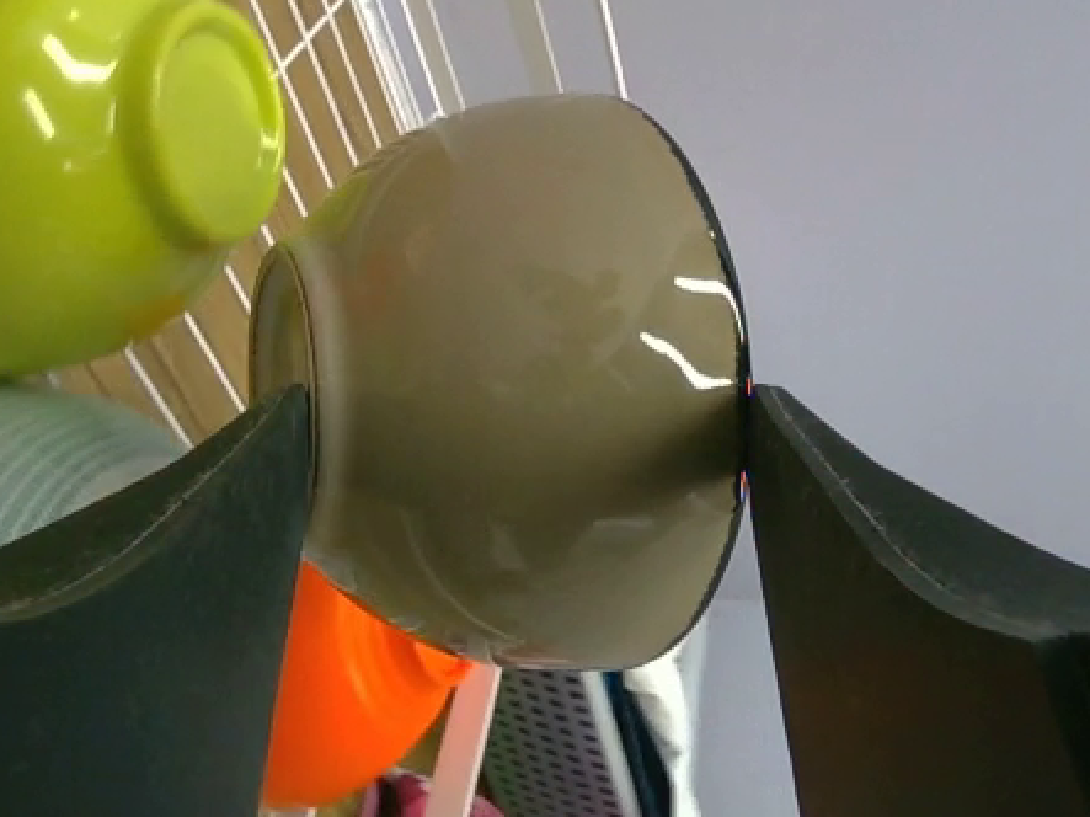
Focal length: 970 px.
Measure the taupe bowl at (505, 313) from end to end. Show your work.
True size ~ 9.3 cm
Opposite edges: (499, 104), (499, 663)
Size in the image = 663 - 104 = 559 px
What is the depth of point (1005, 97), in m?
0.535
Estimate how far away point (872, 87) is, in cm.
54.5
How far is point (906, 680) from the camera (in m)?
0.076
